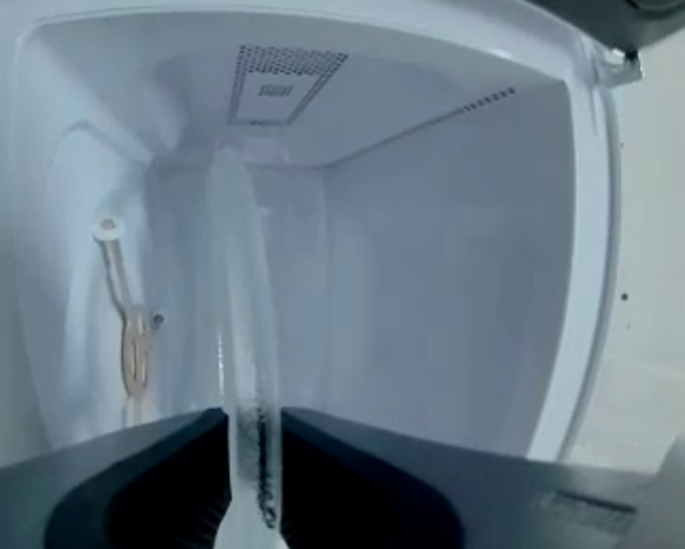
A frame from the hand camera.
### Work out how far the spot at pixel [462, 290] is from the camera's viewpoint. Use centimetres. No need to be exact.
About 18 cm from the camera.

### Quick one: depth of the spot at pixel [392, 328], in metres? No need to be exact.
It's 0.25 m away.

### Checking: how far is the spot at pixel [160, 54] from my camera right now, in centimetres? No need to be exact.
The spot at pixel [160, 54] sits about 8 cm away.

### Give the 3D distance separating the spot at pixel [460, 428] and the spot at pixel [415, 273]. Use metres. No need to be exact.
Straight line: 0.10 m.

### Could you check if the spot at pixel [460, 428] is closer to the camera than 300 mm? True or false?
true

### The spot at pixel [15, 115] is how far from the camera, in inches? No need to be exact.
2 in.

